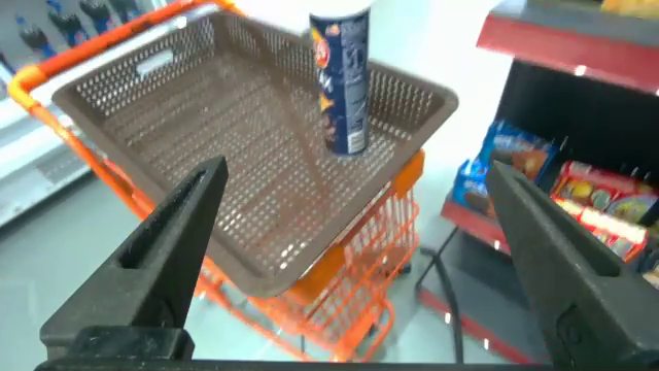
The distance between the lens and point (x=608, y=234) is 558mm.
